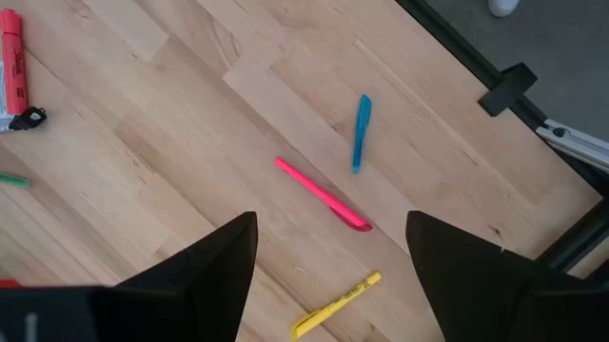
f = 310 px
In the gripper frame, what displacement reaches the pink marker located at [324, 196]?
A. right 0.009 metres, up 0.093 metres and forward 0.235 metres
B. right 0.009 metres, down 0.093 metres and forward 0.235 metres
B
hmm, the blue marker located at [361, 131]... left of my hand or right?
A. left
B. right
B
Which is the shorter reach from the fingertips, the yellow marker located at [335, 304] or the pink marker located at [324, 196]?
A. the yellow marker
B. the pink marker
B
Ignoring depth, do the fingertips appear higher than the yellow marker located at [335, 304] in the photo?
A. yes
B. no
A
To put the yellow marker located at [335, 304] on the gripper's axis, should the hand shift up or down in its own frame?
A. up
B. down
B
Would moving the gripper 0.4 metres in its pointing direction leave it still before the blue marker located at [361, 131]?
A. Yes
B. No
B
